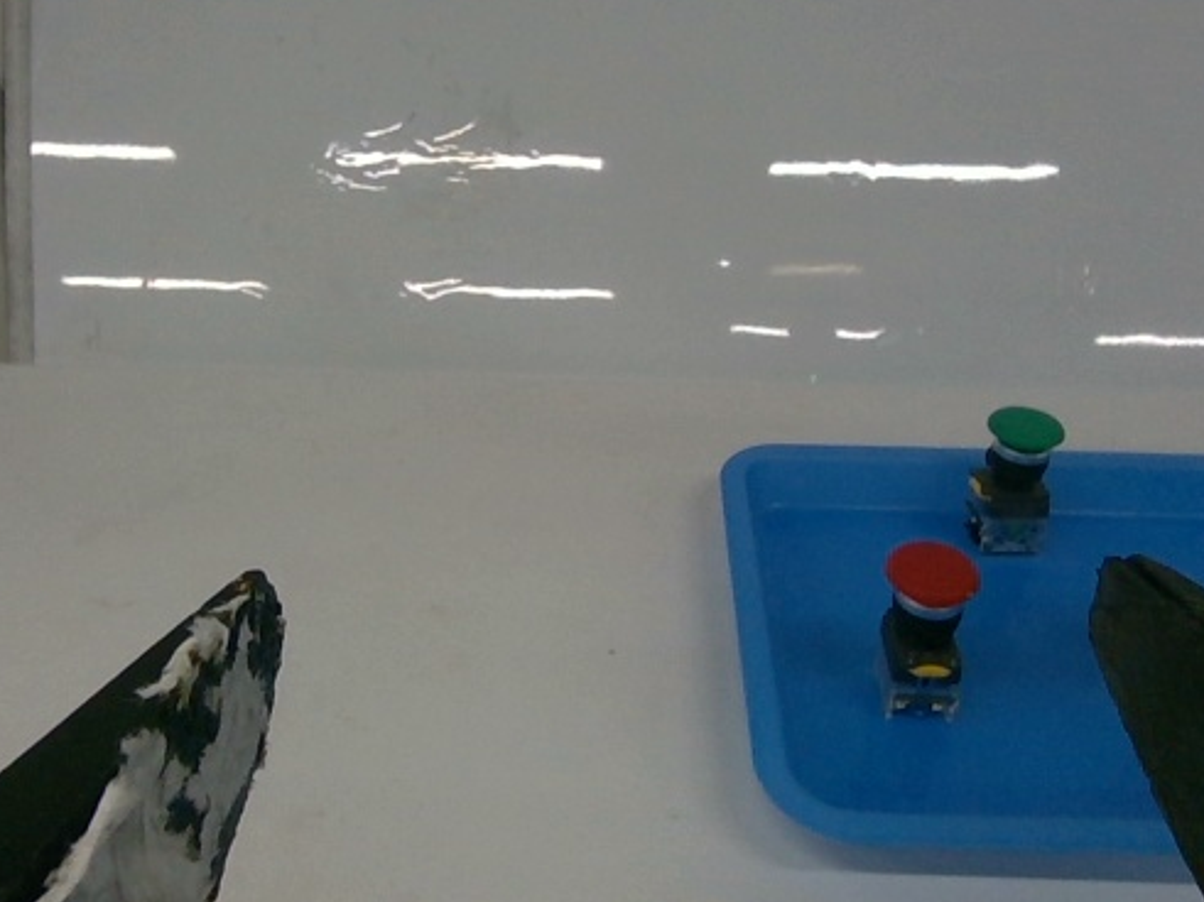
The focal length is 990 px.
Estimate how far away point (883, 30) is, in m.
0.685
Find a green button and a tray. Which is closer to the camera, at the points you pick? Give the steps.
Green button: at (1026, 430), depth ≈ 50.7 cm
Tray: at (886, 773), depth ≈ 40.7 cm
Compare the depths: 40.7 < 50.7
Answer: tray
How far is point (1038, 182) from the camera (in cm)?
69.7
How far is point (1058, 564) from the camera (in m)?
0.526
